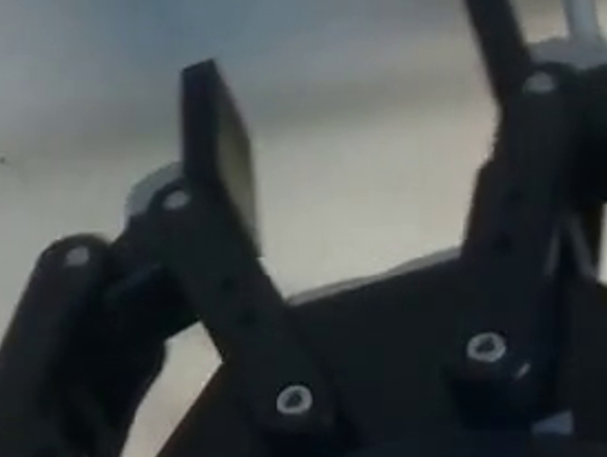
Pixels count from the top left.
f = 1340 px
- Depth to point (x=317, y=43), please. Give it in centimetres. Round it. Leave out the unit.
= 51
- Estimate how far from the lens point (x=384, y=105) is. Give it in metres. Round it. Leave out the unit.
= 0.55
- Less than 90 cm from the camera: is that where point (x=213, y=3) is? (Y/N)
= Y
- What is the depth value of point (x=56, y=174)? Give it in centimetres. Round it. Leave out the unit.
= 48
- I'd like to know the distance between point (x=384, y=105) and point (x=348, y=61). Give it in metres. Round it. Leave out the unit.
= 0.03
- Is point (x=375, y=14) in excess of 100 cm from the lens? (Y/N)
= N
